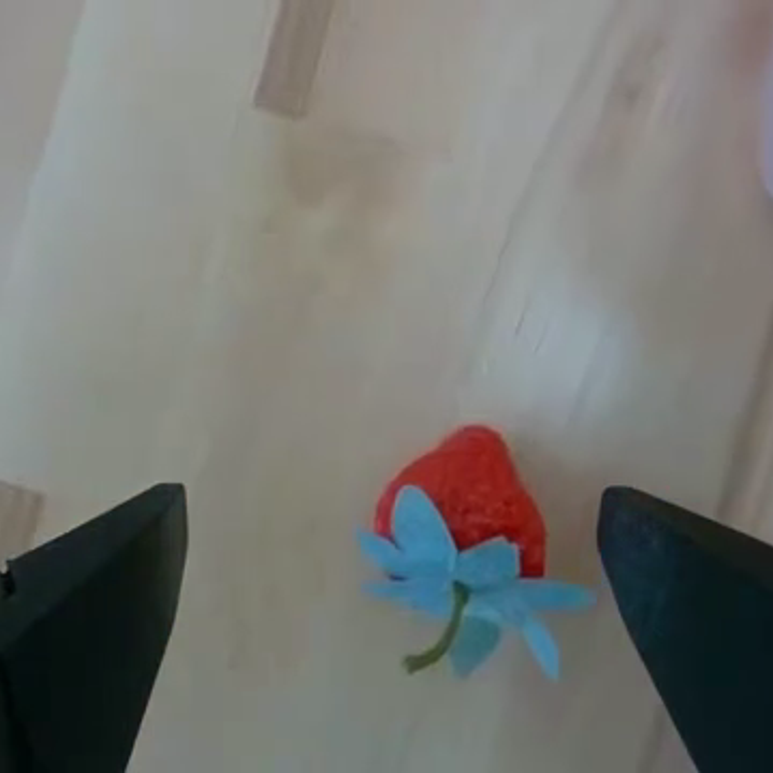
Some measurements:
how far ahead of the gripper tips is the red strawberry @ [462, 473] along its axis
Round it. Tell me briefly.
Roughly 3 centimetres.
